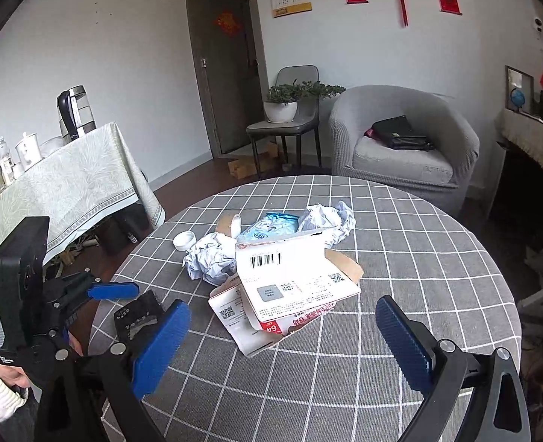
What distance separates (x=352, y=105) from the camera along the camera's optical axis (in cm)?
102.9

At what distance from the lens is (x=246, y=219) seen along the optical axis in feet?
1.067

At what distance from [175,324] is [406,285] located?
199 mm

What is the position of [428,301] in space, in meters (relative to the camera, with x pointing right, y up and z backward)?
(0.143, -0.072, -0.166)

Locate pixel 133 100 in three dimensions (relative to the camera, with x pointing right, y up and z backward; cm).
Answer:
(-120.6, 105.7, -154.3)

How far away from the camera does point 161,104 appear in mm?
1785

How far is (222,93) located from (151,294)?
101.78 inches

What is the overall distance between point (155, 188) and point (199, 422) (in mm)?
2193

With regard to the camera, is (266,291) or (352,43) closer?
(266,291)

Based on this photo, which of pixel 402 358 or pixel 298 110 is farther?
pixel 298 110

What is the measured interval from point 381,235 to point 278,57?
1768mm

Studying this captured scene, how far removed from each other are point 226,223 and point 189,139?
7.384 feet

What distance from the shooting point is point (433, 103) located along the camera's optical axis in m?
0.936

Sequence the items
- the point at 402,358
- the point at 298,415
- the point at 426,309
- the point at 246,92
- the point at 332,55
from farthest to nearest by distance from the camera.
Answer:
the point at 246,92
the point at 332,55
the point at 426,309
the point at 298,415
the point at 402,358

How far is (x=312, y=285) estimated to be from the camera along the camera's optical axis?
0.151m

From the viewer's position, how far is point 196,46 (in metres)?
1.809

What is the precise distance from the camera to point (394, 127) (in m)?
1.074

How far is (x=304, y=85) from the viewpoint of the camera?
130.4 cm

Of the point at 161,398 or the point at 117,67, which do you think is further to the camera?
the point at 117,67

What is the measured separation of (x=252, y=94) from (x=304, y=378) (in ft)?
9.760

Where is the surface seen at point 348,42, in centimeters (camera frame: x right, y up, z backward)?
(49.3, 119.9, -113.7)

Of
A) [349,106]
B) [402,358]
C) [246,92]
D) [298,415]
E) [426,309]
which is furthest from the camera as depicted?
[246,92]

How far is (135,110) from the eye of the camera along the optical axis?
5.244 feet
